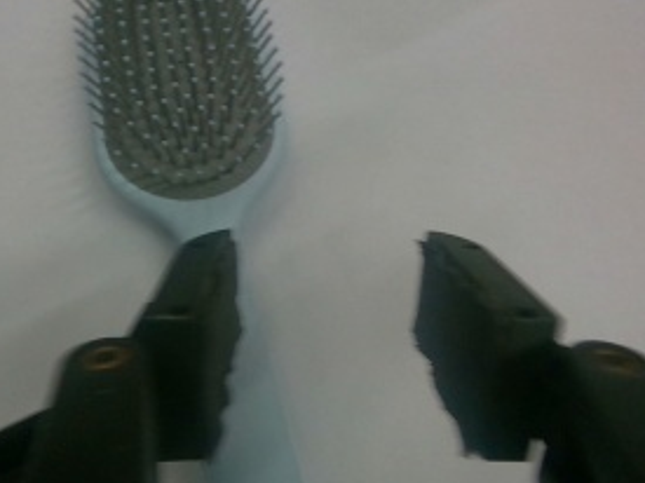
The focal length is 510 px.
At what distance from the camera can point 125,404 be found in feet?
0.198

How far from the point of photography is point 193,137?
0.596 ft

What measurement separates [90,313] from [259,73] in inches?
4.28

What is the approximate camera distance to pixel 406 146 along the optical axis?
0.709 ft

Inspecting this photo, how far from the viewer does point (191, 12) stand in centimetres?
19.3

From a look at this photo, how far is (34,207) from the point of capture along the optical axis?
0.183 m

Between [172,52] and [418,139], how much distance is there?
10.5 cm

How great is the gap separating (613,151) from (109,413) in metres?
0.237

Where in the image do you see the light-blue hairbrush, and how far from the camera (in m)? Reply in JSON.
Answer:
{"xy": [191, 113], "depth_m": 0.183}

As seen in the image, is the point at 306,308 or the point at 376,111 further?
the point at 376,111

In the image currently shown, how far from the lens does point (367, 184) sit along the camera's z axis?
0.681 ft

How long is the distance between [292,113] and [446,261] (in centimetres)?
13.5

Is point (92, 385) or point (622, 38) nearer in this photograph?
point (92, 385)

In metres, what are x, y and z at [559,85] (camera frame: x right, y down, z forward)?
(0.105, -0.070, 0.238)

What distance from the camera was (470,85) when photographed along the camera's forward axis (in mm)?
231

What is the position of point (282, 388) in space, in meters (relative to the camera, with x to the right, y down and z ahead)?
(-0.014, 0.052, 0.177)

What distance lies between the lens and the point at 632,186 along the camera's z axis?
0.226 meters

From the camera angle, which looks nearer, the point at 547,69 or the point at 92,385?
the point at 92,385
